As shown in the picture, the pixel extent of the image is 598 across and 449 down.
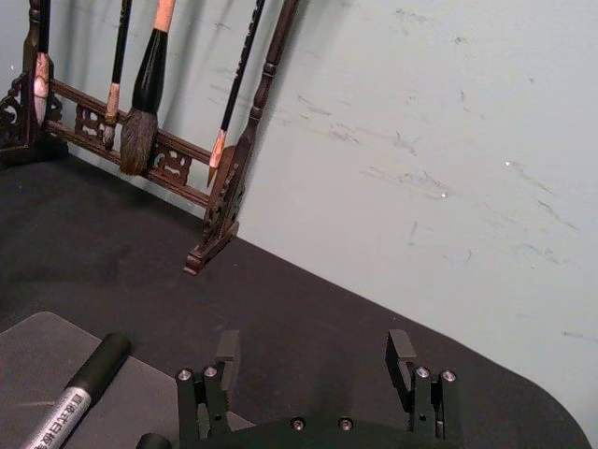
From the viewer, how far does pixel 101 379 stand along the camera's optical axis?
0.739 feet

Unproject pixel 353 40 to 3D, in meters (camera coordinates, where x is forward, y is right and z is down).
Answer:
(0.342, 0.053, -0.172)

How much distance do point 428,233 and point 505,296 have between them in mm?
106

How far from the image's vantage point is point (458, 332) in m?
0.413

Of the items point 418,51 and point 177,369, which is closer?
point 177,369

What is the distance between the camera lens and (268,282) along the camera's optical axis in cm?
39.7

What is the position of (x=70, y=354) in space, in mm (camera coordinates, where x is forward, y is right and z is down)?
(248, -154, 89)

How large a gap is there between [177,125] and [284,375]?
0.984 feet

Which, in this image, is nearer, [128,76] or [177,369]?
[177,369]

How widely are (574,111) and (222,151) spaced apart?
312mm

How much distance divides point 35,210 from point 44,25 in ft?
0.589

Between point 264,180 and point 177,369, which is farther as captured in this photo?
point 264,180

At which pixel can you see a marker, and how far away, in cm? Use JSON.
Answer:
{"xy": [68, 405], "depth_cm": 20.4}

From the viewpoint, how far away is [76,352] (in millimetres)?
251

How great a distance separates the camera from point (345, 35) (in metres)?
0.342

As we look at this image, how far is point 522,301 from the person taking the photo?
0.379 m

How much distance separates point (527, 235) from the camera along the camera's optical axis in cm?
35.6

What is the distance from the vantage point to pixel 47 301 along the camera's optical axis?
278 mm
